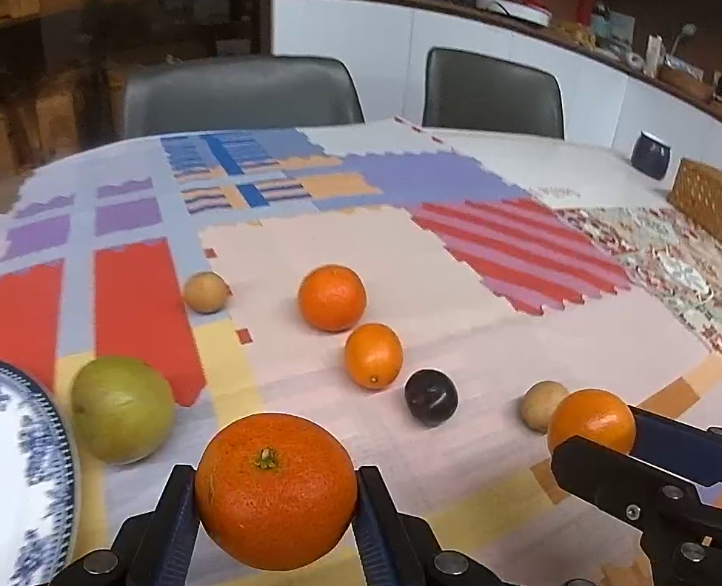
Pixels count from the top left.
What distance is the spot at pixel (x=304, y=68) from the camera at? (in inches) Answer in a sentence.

The camera sees the spot at pixel (x=304, y=68) at a depth of 25.4 in.

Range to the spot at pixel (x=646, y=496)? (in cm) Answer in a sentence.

From the lens, the spot at pixel (x=646, y=496) is about 10.2 cm away.

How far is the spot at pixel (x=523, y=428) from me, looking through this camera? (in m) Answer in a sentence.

The z-distance from the camera to the spot at pixel (x=523, y=428) is 0.229 m.

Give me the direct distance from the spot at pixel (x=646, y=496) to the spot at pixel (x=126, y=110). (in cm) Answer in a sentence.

The spot at pixel (x=126, y=110) lies at a distance from the spot at pixel (x=646, y=496) of about 65.7 cm.

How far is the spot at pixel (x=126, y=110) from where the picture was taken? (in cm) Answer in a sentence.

In this image, the depth of the spot at pixel (x=126, y=110) is roughly 52.9 cm.

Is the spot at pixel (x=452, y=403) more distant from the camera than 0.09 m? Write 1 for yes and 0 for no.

1

